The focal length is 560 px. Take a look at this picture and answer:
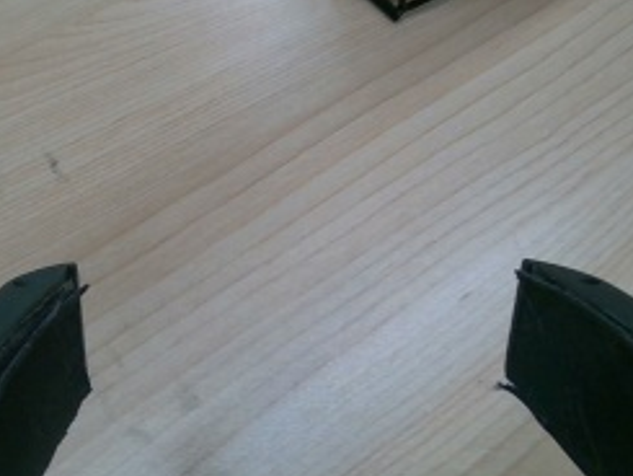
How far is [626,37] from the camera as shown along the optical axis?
0.745ft

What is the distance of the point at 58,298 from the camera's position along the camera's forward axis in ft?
0.268

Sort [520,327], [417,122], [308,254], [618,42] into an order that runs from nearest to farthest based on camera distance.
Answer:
[520,327]
[308,254]
[417,122]
[618,42]

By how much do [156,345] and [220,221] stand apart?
4.6 cm

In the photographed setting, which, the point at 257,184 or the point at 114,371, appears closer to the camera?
the point at 114,371

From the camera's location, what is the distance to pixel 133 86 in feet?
0.687

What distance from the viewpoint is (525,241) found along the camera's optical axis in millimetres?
181

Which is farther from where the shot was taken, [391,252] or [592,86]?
[592,86]

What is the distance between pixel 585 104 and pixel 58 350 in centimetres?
19.5

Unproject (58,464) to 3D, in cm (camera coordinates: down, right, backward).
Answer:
(6.1, -7.0, -14.0)

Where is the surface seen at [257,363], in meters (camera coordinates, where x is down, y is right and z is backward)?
(0.036, -0.017, -0.157)

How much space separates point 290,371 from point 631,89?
0.516 ft

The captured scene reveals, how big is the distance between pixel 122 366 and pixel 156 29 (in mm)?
142

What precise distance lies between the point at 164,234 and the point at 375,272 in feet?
0.224

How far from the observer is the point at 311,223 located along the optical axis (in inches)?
7.14

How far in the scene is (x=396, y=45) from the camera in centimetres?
22.3

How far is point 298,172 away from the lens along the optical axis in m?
0.192

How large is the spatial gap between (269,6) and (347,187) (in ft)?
0.312

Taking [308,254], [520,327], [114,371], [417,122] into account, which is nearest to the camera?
[520,327]

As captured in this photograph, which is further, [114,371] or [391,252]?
[391,252]

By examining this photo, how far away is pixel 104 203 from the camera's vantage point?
18.2 cm

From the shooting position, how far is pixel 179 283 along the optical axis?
0.554 feet

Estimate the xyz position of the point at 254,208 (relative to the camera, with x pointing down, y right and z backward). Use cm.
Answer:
(-1.0, -2.1, -18.4)
